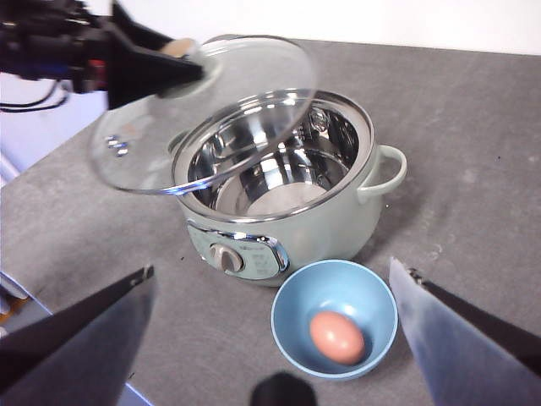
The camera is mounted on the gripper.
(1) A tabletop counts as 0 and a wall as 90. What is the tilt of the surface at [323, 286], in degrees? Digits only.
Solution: 65
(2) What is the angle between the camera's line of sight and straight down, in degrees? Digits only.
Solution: 45
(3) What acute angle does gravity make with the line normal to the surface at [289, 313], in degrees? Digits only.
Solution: 63
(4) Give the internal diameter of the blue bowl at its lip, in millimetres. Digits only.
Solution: 111
